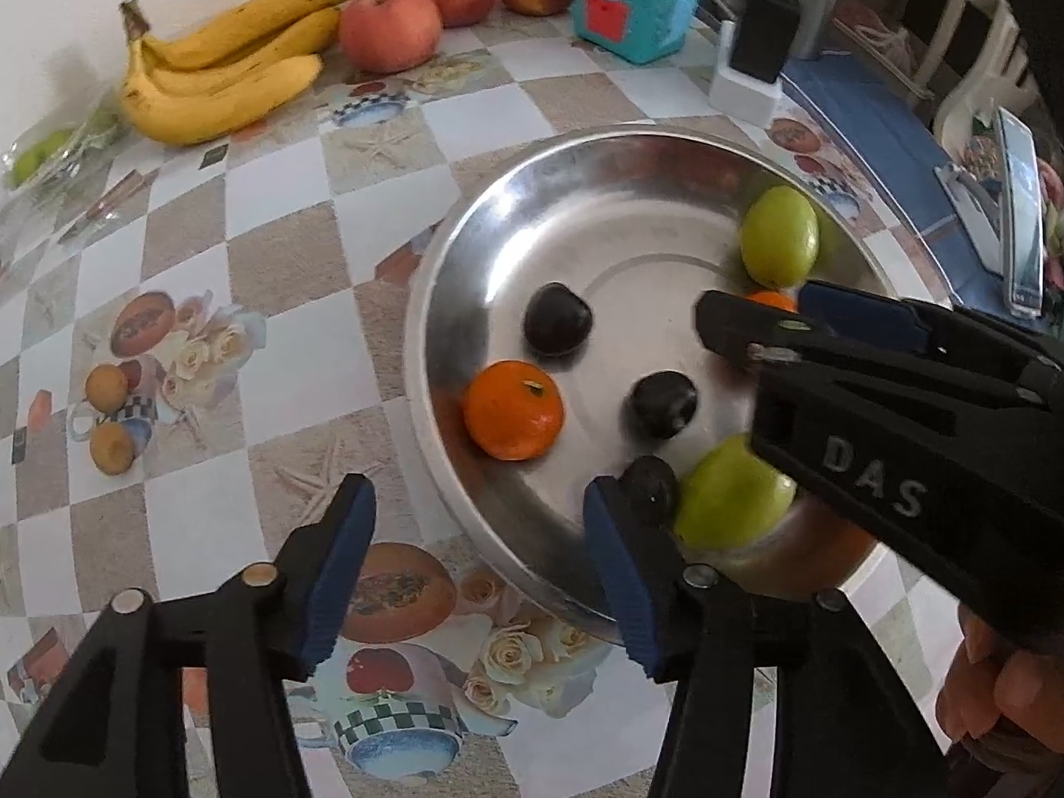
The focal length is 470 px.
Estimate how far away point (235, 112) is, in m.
0.264
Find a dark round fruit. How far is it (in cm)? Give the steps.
Location: (558, 322)
Edges: (532, 350), (577, 295)
Size in the image = √((577 - 532)² + (350 - 295)²) = 71 px
Real size ≈ 2.8 cm
Depth = focal length × real size / size in the image = 470 × 2.8 / 71 = 18.5 cm
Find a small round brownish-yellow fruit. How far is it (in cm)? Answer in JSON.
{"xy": [110, 443], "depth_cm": 17.6}
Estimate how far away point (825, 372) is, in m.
0.066
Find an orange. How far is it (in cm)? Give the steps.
Location: (511, 406)
Edges: (463, 410), (563, 410)
Size in the image = 563 - 463 = 100 px
Real size ≈ 3.5 cm
Depth = focal length × real size / size in the image = 470 × 3.5 / 100 = 16.4 cm
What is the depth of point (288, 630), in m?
0.063
